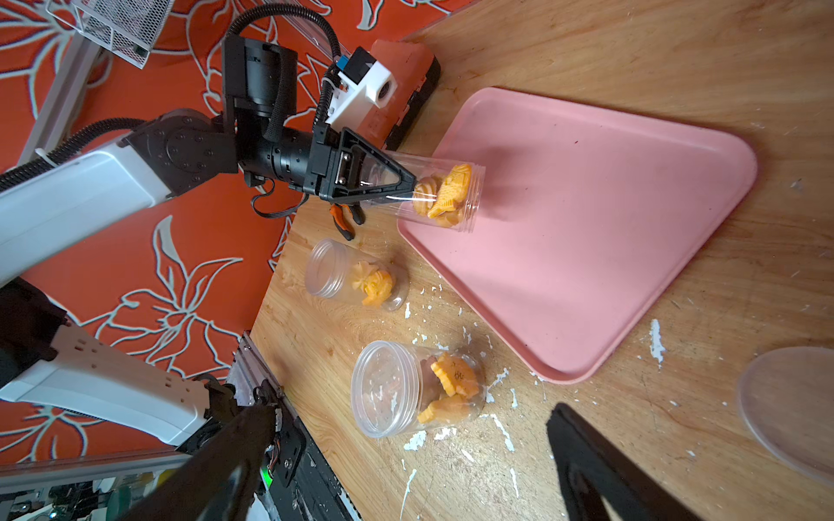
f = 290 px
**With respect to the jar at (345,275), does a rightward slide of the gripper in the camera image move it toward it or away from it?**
away from it

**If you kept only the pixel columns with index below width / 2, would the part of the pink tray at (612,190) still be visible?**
no

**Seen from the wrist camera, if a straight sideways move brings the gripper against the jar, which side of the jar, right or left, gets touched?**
right

